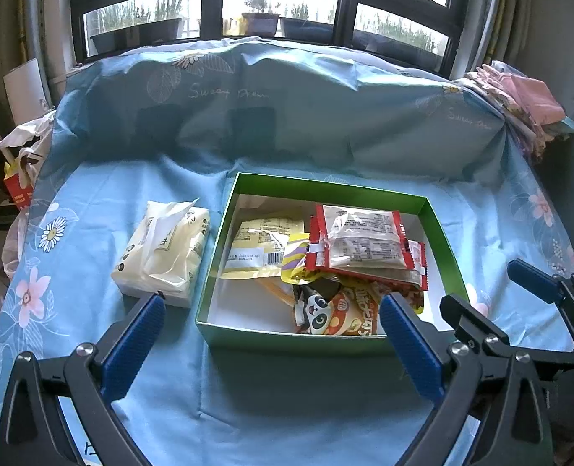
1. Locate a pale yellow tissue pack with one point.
(163,256)
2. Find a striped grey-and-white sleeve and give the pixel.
Not in the image
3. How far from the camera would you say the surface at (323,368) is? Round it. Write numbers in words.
Twenty-three centimetres
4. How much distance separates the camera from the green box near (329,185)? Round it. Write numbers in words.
Thirty-two centimetres
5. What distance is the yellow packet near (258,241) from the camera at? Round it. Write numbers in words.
Twenty-nine centimetres
